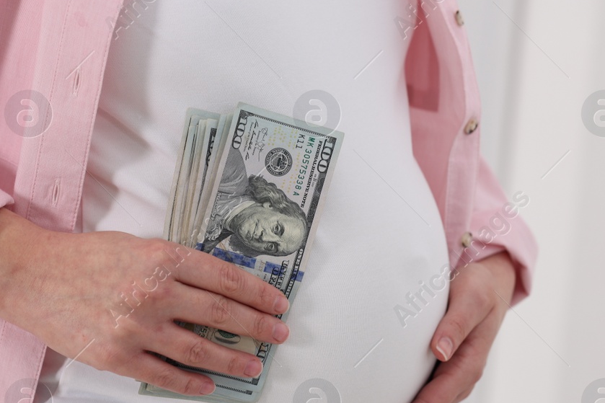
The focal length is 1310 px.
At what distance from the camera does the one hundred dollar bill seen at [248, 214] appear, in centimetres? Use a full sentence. The z-distance from the camera to the one hundred dollar bill seen at [248, 214] is 68.2 cm.
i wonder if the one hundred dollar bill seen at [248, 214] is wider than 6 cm yep
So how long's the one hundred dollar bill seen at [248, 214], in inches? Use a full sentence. Taking its longest dimension, the one hundred dollar bill seen at [248, 214] measures about 6.0 in.
